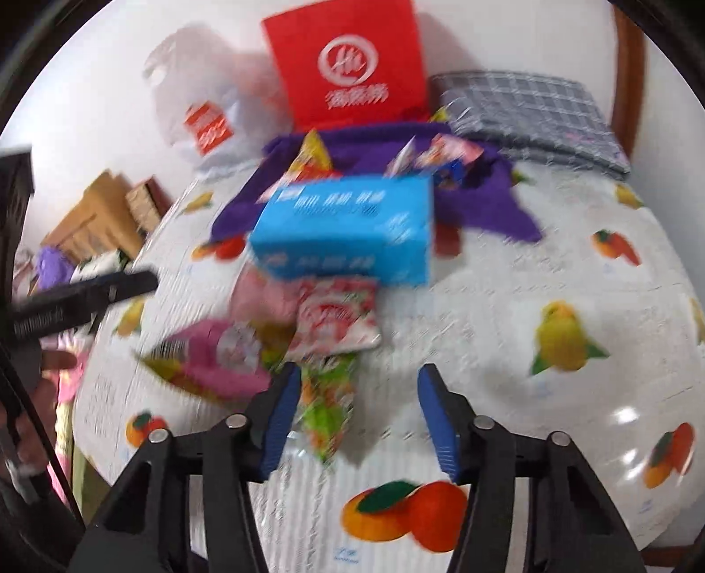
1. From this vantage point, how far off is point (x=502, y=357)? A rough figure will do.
172 millimetres.
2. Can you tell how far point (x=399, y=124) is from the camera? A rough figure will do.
378 millimetres.
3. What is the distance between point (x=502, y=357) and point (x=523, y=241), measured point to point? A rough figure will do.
132 millimetres.
